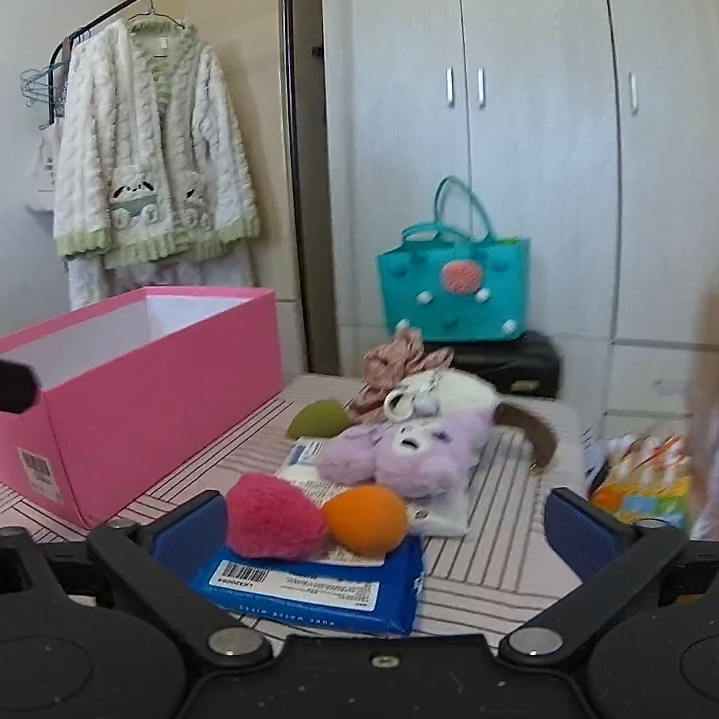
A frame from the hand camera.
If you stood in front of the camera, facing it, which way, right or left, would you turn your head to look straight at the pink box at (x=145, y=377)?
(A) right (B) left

(A) right

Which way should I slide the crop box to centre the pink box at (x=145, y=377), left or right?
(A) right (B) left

(B) left

